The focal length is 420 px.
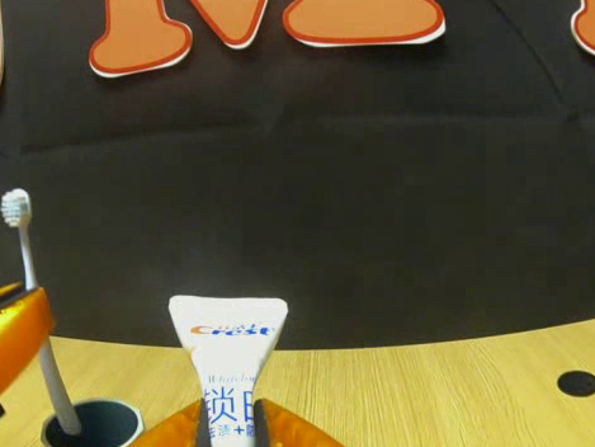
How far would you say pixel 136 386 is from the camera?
1.275 ft

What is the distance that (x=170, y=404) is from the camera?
0.36m

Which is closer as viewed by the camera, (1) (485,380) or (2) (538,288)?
(1) (485,380)

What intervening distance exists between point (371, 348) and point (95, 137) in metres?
0.40

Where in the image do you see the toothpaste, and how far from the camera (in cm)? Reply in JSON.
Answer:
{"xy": [230, 354], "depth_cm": 14.5}

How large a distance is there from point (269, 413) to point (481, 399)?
29.6 cm

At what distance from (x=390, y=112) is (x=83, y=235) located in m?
0.37

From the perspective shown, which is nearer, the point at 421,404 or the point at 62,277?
the point at 421,404

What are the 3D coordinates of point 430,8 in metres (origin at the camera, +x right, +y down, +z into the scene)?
(0.129, -0.215, 0.307)

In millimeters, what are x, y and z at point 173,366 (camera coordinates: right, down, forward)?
(-138, 188, 431)

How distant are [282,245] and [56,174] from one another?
0.903 feet

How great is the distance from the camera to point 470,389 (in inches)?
13.58

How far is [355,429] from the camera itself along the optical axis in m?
0.31

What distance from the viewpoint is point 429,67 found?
33.1cm

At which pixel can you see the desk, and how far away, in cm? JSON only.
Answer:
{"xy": [489, 445], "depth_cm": 26.4}

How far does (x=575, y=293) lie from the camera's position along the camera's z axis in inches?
15.50

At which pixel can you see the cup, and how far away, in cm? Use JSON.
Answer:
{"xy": [91, 431], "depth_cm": 22.5}

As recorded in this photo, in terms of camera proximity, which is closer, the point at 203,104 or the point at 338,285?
the point at 203,104

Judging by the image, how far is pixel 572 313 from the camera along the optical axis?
0.41m

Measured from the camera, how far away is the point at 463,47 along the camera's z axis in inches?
12.58
